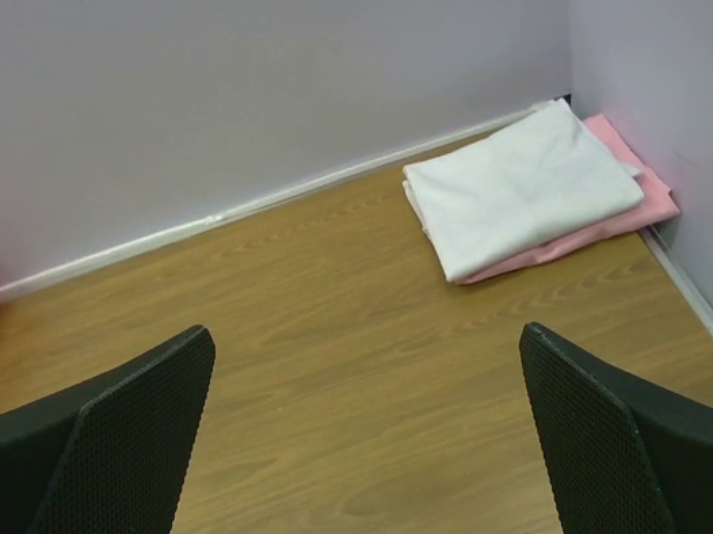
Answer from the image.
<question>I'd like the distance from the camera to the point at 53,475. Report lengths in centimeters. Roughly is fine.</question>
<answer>8 cm</answer>
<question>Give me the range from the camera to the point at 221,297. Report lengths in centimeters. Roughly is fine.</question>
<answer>70 cm</answer>
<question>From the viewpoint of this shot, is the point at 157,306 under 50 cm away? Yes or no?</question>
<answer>No</answer>
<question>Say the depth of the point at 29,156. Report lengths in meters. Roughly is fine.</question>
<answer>0.72 m</answer>
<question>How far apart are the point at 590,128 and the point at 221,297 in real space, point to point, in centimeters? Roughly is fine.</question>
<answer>51 cm</answer>
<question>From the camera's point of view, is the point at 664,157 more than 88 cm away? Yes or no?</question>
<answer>No</answer>
